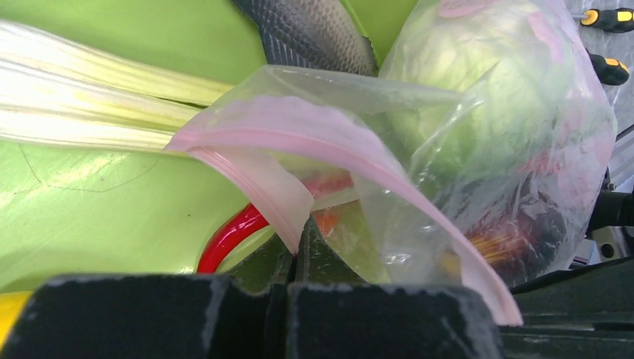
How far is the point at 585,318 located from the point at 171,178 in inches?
8.68

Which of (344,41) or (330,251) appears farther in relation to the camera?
(344,41)

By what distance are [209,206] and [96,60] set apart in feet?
0.36

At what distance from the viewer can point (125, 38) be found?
0.669ft

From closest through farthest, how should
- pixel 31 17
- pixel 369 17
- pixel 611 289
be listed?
pixel 611 289
pixel 31 17
pixel 369 17

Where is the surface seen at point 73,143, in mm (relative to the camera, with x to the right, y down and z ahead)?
(-134, -20, 177)

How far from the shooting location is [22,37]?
15.4cm

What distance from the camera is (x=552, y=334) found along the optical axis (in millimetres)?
94

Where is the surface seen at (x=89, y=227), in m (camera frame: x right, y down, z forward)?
(-0.143, 0.030, 0.201)

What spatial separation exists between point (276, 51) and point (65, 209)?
0.17 metres

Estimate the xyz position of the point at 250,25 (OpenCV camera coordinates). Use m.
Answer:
(-0.048, -0.112, 0.235)

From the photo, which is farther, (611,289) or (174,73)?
(174,73)

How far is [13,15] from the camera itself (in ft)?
0.59

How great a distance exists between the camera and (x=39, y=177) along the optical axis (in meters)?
0.19

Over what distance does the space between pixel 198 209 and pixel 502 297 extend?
0.19 meters

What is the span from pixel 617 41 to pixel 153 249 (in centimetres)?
64.9

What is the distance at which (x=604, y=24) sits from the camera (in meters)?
0.43

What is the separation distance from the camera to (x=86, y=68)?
6.55 inches

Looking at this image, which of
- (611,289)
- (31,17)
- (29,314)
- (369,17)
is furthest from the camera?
(369,17)

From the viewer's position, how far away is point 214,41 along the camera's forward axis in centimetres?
22.6

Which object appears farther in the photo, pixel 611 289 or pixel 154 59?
pixel 154 59

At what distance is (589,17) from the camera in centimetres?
41.8

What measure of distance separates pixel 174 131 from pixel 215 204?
0.06 metres
